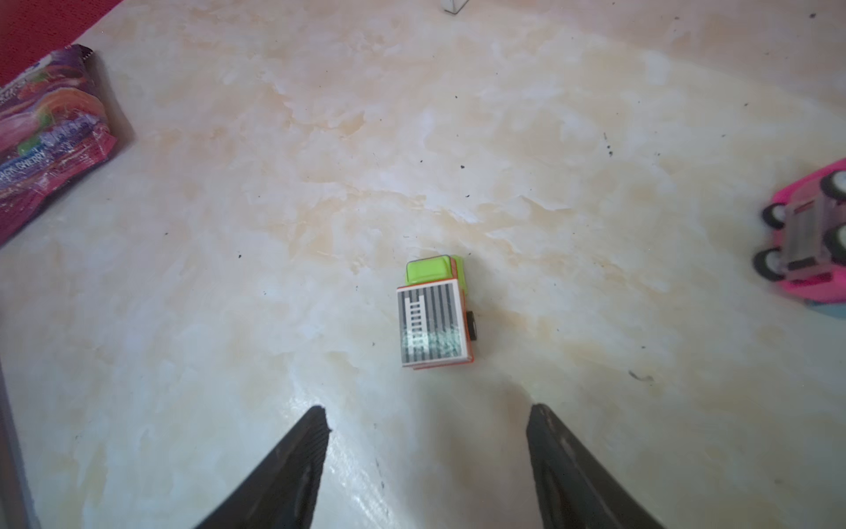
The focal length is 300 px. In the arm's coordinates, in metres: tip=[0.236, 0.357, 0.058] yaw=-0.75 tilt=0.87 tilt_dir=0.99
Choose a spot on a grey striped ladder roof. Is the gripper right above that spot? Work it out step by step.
Grey striped ladder roof: pixel (434, 316)
Spot straight below the gripper: (446, 412)
Offset right in the picture ≈ 0.001 m
Offset up in the picture ≈ 0.034 m
Picture right, in the arm's axes = (cos(yaw), sin(yaw)) = (cos(-0.75), sin(-0.75)) = (0.732, -0.682)
Picture up, in the arm's axes = (-sin(yaw), cos(yaw)) = (0.682, 0.732)
Move = offset right * picture right + offset up * picture up = 0.001 * (0.732, -0.682) + 0.034 * (0.682, 0.732) = (0.024, 0.024) m
Goal = tip + move = (0.236, 0.357) + (0.024, 0.024) = (0.260, 0.381) m
Distance to move = sqrt(0.024^2 + 0.024^2) = 0.034 m
Lined up (within 0.02 m)? 0.034 >= 0.02, so no
